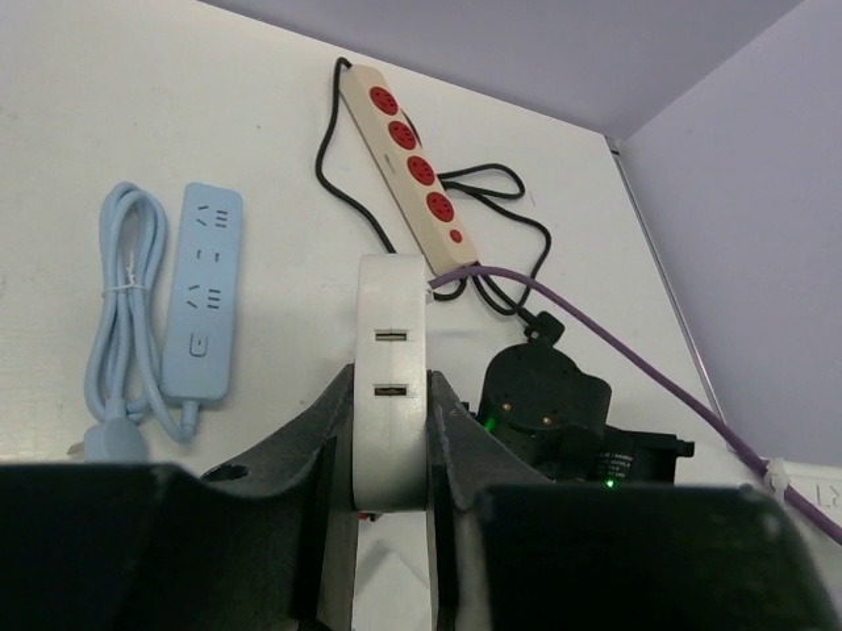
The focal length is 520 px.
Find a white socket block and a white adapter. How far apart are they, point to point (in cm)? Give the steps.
White socket block: pixel (445, 243), depth ≈ 51.6 cm
White adapter: pixel (390, 367), depth ≈ 11.4 cm
Offset across the image ≈ 9.2 cm
Depth offset = 51.6 − 11.4 = 40.2 cm
Total distance = √(offset across the image² + depth offset²) = √(9.2² + 40.2²) = 41.2 cm
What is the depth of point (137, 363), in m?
0.332
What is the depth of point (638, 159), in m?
0.900
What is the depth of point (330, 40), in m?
0.582
